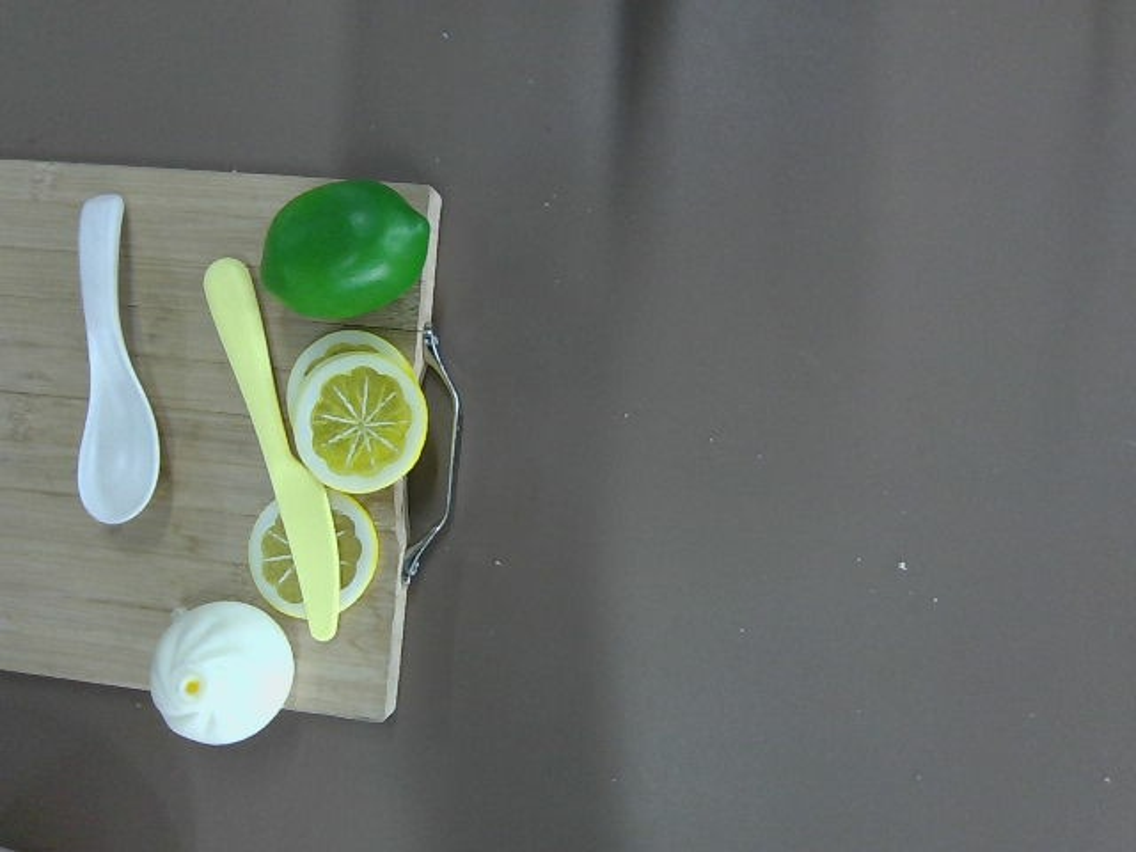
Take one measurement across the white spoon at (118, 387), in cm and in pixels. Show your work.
True size ≈ 14.7 cm
Endpoints: (118, 196), (118, 522)
Size in the image = 522 − 196 = 326 px
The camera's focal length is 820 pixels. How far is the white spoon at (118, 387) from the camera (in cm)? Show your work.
Depth = focal length × true size ÷ size in the image = 820 × 14.7 ÷ 326 = 37.0 cm
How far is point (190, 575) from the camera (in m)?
0.371
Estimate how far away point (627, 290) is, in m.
0.368
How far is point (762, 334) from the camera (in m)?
0.362
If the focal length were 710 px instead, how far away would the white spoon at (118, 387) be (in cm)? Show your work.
Depth = focal length × true size ÷ size in the image = 710 × 14.7 ÷ 326 = 32.0 cm
